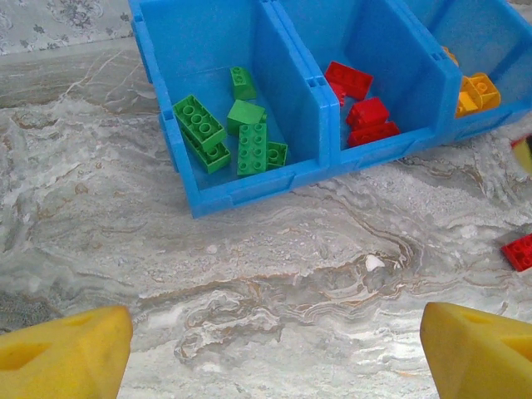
The straight-line distance between the gripper tips and the blue bin at 287,41 is 13 inches.
Seen from the gripper's frame, the fingertips reach the red lego at 355,82 by moving 4 inches right, 1 inch up and 16 inches forward.
The approach-axis offset between the TCP and the green brick at 202,128 is 12 inches.
The side offset from the fingertips to the green brick at 202,128 works out to 3 inches left.
